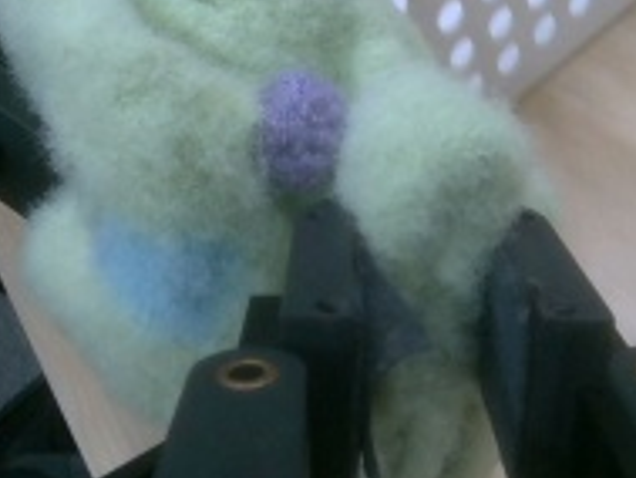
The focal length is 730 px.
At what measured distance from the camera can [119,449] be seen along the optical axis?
9.23 inches

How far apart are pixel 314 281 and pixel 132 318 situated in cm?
3.3

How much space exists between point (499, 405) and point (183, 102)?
50 millimetres

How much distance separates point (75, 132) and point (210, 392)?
4.2cm

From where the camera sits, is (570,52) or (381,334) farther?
(570,52)

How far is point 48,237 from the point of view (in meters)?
0.106

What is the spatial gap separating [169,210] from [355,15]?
0.036 meters

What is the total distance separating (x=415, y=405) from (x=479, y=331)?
0.040 feet

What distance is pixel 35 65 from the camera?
9.4 cm

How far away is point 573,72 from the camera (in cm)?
23.8

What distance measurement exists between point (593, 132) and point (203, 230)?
0.169 meters

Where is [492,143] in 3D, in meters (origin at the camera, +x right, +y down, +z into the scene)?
(0.021, -0.011, 0.086)

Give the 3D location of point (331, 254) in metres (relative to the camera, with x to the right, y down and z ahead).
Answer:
(0.002, 0.002, 0.081)

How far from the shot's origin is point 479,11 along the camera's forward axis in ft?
0.659

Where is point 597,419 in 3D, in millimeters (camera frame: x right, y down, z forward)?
(27, 17, 70)

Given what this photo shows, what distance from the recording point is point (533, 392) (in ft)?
0.239

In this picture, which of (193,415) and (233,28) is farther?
(233,28)

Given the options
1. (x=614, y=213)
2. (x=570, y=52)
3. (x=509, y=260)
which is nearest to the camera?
(x=509, y=260)

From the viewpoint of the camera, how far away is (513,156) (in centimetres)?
8.8

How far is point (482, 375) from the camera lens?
0.089m

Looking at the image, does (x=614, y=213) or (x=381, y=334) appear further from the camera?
(x=614, y=213)

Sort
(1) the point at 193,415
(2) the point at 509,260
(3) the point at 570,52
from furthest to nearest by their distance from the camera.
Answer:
1. (3) the point at 570,52
2. (2) the point at 509,260
3. (1) the point at 193,415

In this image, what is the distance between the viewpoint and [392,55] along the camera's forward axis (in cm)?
9.7
